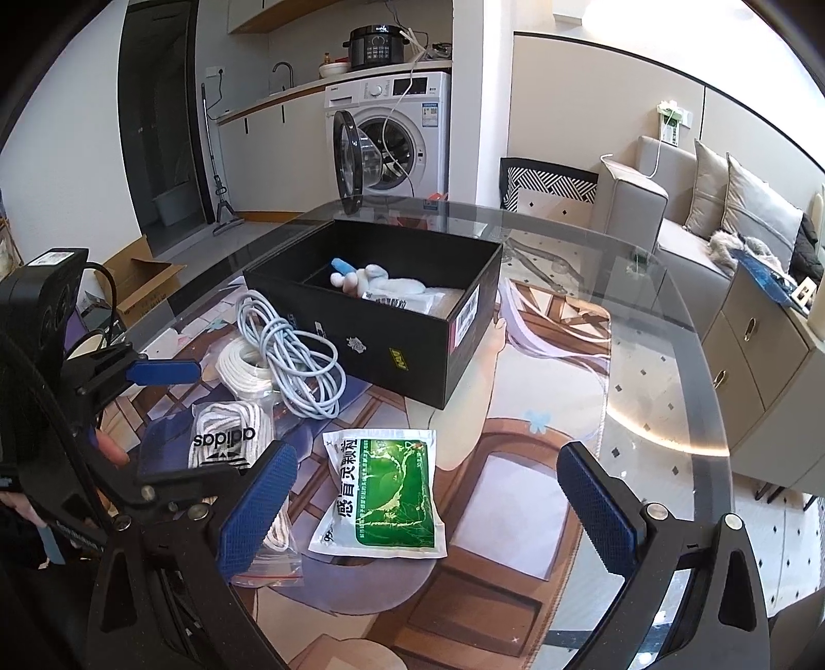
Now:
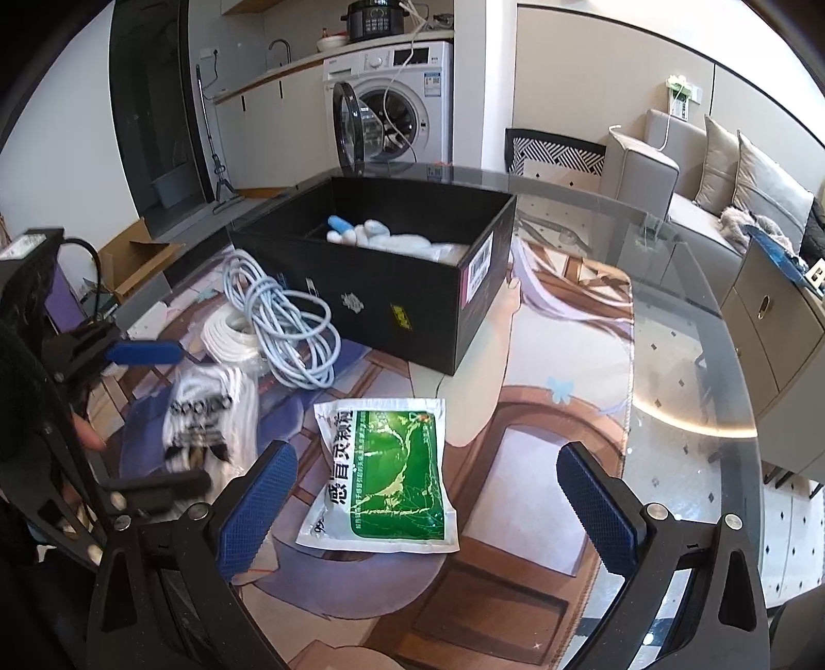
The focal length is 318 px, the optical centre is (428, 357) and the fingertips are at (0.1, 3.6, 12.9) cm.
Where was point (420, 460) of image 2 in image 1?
[414, 481]
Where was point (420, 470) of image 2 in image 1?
[414, 490]
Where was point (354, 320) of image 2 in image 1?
[357, 359]
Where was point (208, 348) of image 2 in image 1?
[223, 378]
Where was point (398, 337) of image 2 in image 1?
[396, 375]
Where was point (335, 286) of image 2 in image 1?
[341, 329]
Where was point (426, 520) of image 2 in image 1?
[419, 531]
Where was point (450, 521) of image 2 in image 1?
[440, 532]
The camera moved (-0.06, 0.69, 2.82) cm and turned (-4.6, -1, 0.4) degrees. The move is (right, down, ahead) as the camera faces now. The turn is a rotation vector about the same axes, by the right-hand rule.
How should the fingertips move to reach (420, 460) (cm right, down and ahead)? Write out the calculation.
Match in image 1: (414, 481)
Lens distortion: small
With the camera's turn undone = (414, 481) rotated by (4.6, 1, -0.4) degrees = (421, 452)
Disparity in y = 452 − 460 = -8 px, too small to triangulate
Depth ≈ 14.1 cm
Right of the camera = (x − centre x) × depth ÷ focal length = (420 − 428) × 14.1 ÷ 318 = -0.4 cm
Down from the camera = (y − centre y) × depth ÷ focal length = (460 − 357) × 14.1 ÷ 318 = 4.6 cm
From the fingertips = (right, down, depth) − fingertips = (-0.4, 4.6, 14.1) − (0.1, 3.6, 12.9) = (-0.5, 1.0, 1.2) cm
Between the fingers? maybe
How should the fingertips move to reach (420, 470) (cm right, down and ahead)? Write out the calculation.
Match in image 1: (414, 490)
Lens distortion: small
With the camera's turn undone = (414, 490) rotated by (4.6, 1, -0.4) degrees = (421, 461)
Disparity in y = 461 − 470 = -9 px, too small to triangulate
Depth ≈ 13.7 cm
Right of the camera ≈ -0.3 cm
Down from the camera ≈ 5.1 cm
From the fingertips = (right, down, depth) − fingertips = (-0.3, 5.1, 13.7) − (0.1, 3.6, 12.9) = (-0.4, 1.5, 0.8) cm
Between the fingers? maybe
